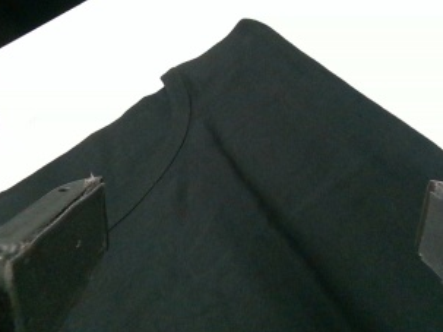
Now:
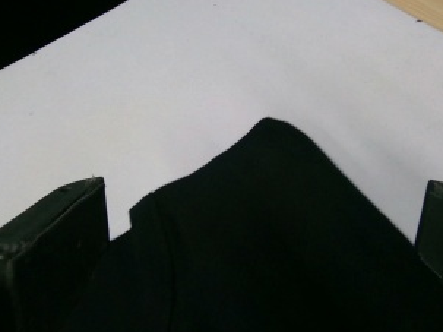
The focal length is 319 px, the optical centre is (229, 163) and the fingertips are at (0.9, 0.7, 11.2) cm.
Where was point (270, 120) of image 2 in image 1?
[249, 21]
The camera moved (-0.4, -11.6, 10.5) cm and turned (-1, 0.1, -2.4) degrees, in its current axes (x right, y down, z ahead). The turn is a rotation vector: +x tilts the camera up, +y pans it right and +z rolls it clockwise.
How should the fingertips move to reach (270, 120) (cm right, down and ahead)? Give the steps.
Same point in image 1: (249, 21)
Lens distortion: small
With the camera's turn undone = (249, 21) rotated by (1, -0.1, 2.4) degrees = (255, 15)
Parallax in y = 15 − 120 = -105 px
Pixels from centre = 15 − 163 = -148 px
Depth = (focal length × move down − pixels from centre × move ahead) / parallax = (319 × (-11.6) − (-148) × 10.5) / (-105) = (-3700.4 − (-1554)) / (-105) = -2146.4 / (-105) = 20.4 cm
Right of the camera = (x − centre x) × depth / focal length = (270 − 229) × 20.4 / 319 = 2.6 cm
Down from the camera = (y − centre y) × depth / focal length = (120 − 163) × 20.4 / 319 = -2.7 cm
From the fingertips = (right, down, depth) − fingertips = (2.6, -2.7, 20.4) − (0.9, 0.7, 11.2) = (1.7, -3.4, 9.2) cm
Between the fingers? no
